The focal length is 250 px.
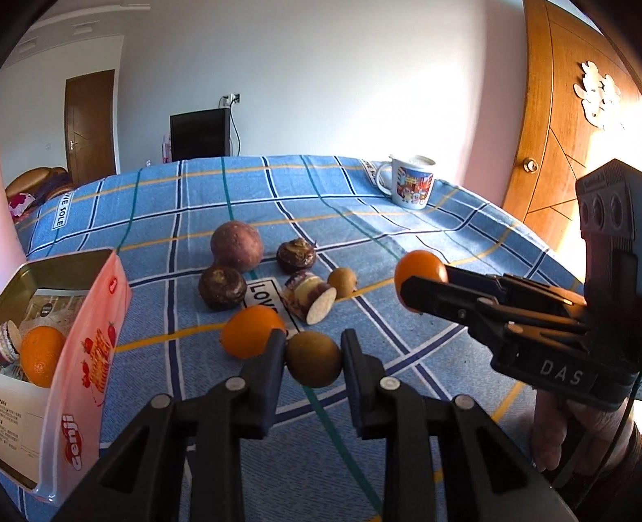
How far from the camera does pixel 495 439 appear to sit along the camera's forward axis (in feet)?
0.144

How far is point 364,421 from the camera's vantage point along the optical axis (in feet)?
0.215

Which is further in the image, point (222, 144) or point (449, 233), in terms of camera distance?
point (222, 144)

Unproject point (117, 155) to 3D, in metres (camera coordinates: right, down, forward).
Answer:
(-3.312, -1.806, 2.810)

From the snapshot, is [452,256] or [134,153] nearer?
[452,256]

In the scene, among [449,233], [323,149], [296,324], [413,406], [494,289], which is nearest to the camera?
[413,406]

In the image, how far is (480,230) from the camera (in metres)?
0.383

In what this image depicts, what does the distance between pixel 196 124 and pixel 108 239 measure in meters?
1.651

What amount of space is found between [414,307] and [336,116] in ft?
4.308

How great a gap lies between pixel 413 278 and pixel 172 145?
2.242 meters

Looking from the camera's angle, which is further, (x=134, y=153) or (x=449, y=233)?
(x=134, y=153)

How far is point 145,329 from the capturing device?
14.9 cm

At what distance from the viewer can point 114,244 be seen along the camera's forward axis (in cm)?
23.9

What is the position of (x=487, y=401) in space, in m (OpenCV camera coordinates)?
(0.121, 0.098, 0.129)

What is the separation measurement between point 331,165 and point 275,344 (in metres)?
0.441

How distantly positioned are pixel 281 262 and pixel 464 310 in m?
0.169

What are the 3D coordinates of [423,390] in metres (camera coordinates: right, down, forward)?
(0.068, 0.085, 0.139)

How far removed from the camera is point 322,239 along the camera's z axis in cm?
30.1

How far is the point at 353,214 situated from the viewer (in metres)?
0.370

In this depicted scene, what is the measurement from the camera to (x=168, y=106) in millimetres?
1780

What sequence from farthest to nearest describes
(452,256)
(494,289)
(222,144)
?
(222,144)
(452,256)
(494,289)

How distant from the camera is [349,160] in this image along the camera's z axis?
1.672 ft

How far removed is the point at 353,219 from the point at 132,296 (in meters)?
0.294
